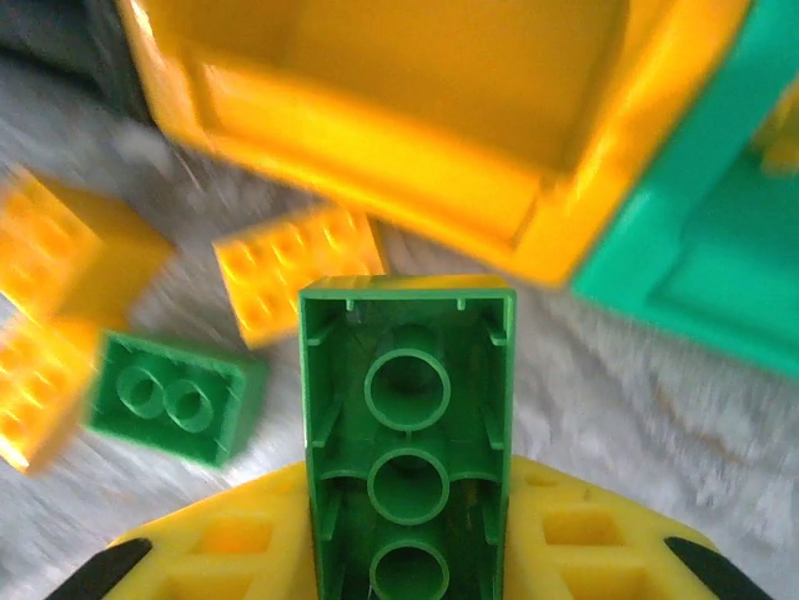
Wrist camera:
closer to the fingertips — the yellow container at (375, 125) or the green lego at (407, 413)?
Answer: The green lego.
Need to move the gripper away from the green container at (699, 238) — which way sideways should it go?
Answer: Left.
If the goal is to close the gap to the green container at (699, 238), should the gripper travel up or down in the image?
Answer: Up.
